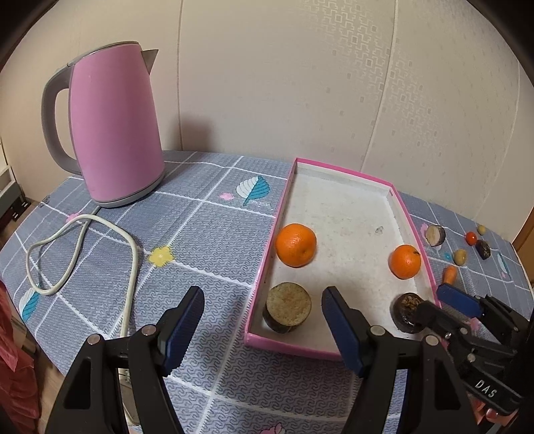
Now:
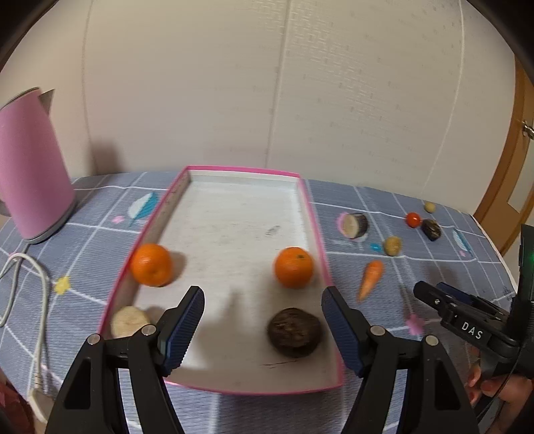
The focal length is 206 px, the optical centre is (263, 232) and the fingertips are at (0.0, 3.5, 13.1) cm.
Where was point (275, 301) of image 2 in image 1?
[392, 288]
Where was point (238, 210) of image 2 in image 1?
[348, 207]
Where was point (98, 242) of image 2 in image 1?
[206, 216]
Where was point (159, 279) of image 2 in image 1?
[304, 259]
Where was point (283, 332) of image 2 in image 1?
[409, 310]
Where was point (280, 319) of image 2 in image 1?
[407, 300]
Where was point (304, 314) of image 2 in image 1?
[419, 299]
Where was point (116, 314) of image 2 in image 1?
[271, 290]
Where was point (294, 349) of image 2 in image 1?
[416, 324]
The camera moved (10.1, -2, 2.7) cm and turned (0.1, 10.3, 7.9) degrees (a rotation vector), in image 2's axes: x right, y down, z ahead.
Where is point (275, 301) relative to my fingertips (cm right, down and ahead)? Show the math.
Same point in image 1: (392, 288)
Lens distortion: too large to triangulate
Depth by eye: about 18.5 cm
Right of the camera: about 1.2 cm
Down from the camera: about 6.4 cm
From the fingertips = (right, down, depth) - fingertips = (1.2, 6.4, 18.5) - (0.0, 3.5, 13.1) = (1.2, 2.9, 5.4) cm
Would the fingertips close on that exact spot? no
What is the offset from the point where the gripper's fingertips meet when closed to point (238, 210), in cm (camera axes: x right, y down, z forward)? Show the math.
Same point in image 1: (348, 207)
Lens distortion: too large to triangulate
Depth by eye: about 27.7 cm
Right of the camera = (x - centre x) * depth / focal length = (238 - 263) * 27.7 / 206 = -3.4 cm
Down from the camera = (y - centre y) * depth / focal length = (210 - 232) * 27.7 / 206 = -3.0 cm
From the fingertips = (right, down, depth) - fingertips = (-3.4, -3.0, 27.7) - (0.0, 3.5, 13.1) = (-3.4, -6.5, 14.6) cm
Would the fingertips close on that exact spot? no
